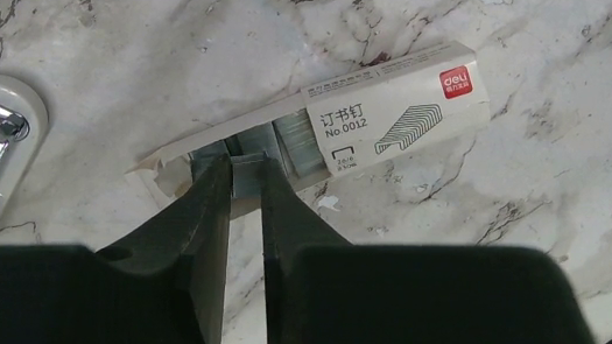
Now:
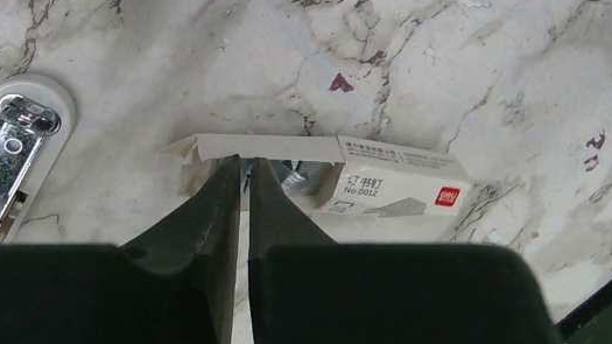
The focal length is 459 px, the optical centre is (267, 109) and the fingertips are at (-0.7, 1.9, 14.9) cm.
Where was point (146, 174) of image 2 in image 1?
[126, 182]
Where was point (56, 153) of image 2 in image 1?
[26, 159]
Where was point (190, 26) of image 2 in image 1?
[169, 24]
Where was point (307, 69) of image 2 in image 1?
[300, 72]
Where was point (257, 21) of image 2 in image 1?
[242, 19]
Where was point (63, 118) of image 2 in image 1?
[32, 122]
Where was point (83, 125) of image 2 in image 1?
[57, 129]
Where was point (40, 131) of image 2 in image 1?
[6, 136]
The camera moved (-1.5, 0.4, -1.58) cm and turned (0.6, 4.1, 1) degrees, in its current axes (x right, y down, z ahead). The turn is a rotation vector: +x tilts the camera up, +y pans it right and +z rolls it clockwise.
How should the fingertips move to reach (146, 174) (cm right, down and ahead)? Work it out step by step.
Same point in image 1: (126, 182)
Lens distortion: small
Corrected for the turn = (126, 182) rotated by (-0.6, -4.1, -1) degrees = (90, 192)
Disparity in x = 90 - 146 = -56 px
Pixels from centre = 90 - 267 = -177 px
Depth = (focal length × move right - pixels from centre × move ahead) / disparity = (459 × (-1.5) - (-177) × (-1.58)) / (-56) = (-688.5 - 279.66) / (-56) = -968.16 / (-56) = 17.3 cm
Right of the camera = (x - centre x) × depth / focal length = (146 - 267) × 17.3 / 459 = -4.6 cm
Down from the camera = (y - centre y) × depth / focal length = (174 - 109) × 17.3 / 459 = 2.4 cm
Offset = (right, down, depth) - fingertips = (-4.6, 2.4, 17.3) - (-0.7, 1.9, 14.9) = (-3.9, 0.5, 2.4) cm
Between the fingers? no
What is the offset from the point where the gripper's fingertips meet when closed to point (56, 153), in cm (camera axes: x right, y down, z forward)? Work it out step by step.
Same point in image 1: (26, 159)
Lens distortion: small
Corrected for the turn = (26, 159) rotated by (-0.6, -4.1, -1) degrees = (-17, 171)
Disparity in x = -17 - 56 = -73 px
Pixels from centre = -17 - 267 = -284 px
Depth = (focal length × move right - pixels from centre × move ahead) / disparity = (459 × (-1.5) - (-284) × (-1.58)) / (-73) = (-688.5 - 448.72) / (-73) = -1137.22 / (-73) = 15.6 cm
Right of the camera = (x - centre x) × depth / focal length = (56 - 267) × 15.6 / 459 = -7.2 cm
Down from the camera = (y - centre y) × depth / focal length = (153 - 109) × 15.6 / 459 = 1.5 cm
Offset = (right, down, depth) - fingertips = (-7.2, 1.5, 15.6) - (-0.7, 1.9, 14.9) = (-6.5, -0.4, 0.7) cm
Between the fingers? no
